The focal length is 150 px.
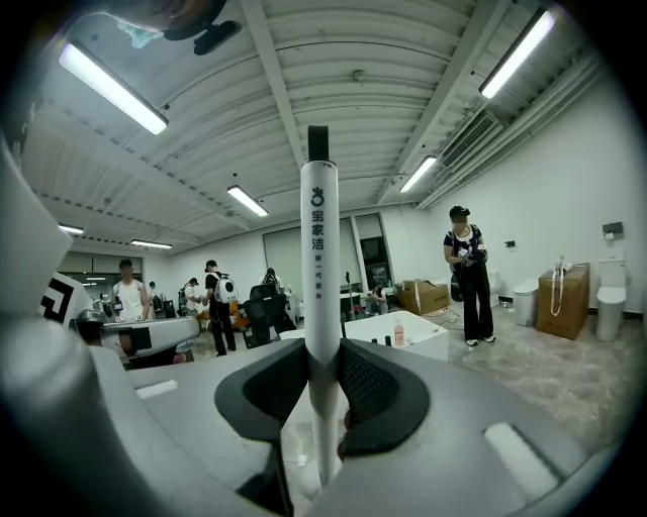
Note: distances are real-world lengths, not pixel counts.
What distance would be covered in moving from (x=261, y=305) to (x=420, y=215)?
4406 millimetres

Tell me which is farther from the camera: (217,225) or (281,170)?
(217,225)

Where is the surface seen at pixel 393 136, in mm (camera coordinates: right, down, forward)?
(998, -1767, 1696)

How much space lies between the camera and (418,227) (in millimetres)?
3747

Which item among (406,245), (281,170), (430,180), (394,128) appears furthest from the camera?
(406,245)

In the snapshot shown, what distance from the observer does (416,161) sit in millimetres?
2219

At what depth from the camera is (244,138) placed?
1.386 meters

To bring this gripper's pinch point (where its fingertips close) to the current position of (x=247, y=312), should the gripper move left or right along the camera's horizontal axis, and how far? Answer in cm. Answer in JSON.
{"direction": "left", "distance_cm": 82.4}

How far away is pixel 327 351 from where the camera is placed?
10.3cm

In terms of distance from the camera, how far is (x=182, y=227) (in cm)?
287.2

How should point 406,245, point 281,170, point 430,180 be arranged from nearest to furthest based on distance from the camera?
point 281,170, point 430,180, point 406,245

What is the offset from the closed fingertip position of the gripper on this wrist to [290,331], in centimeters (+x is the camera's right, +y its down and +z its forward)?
(-35.9, 74.0, 149.1)

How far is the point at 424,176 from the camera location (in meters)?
2.709

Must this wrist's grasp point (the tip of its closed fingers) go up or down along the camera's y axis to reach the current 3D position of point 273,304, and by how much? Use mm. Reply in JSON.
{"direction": "down", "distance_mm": 443}

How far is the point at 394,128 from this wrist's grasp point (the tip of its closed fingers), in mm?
2509

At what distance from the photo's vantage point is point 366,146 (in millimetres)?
1897

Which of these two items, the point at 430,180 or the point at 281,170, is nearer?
the point at 281,170

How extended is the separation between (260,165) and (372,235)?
3.155 metres

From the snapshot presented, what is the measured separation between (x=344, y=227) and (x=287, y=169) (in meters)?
2.272

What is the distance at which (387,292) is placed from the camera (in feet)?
12.157

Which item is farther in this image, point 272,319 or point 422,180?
point 422,180

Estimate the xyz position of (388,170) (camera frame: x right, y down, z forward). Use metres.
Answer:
(1.244, -1.735, 2.525)

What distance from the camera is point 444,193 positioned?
2.920 m

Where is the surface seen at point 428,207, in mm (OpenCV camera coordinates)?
(2988, -1530, 3724)

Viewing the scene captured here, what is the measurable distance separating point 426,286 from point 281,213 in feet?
11.989

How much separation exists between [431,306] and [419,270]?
1.387 meters

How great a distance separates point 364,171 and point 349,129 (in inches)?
41.00
